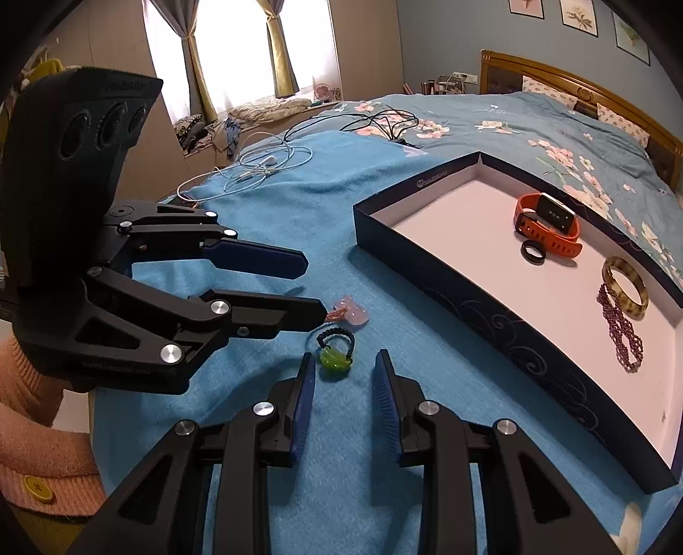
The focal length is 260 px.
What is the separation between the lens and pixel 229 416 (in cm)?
11.8

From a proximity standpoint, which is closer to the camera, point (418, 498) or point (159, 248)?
point (418, 498)

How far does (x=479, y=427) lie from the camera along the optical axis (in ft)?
0.229

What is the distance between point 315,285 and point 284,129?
216.0 centimetres

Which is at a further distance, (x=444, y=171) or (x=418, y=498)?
(x=444, y=171)

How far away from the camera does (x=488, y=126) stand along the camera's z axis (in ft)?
1.915

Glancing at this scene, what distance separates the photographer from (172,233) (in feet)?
0.386

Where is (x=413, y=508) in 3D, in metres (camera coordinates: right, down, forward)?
(0.030, 0.092, 0.082)

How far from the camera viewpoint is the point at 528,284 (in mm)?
148

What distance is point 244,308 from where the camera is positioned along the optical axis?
0.103m

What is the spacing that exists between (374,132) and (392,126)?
0.331ft

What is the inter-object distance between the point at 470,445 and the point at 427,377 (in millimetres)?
59

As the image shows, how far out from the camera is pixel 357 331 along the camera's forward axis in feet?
0.476

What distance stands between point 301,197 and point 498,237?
7.21 inches

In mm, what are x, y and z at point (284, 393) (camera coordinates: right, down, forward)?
(-21, 36, 90)

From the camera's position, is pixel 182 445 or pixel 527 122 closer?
pixel 182 445

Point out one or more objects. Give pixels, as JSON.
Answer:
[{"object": "black cord", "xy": [334, 357]}]

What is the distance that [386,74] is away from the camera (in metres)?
1.916
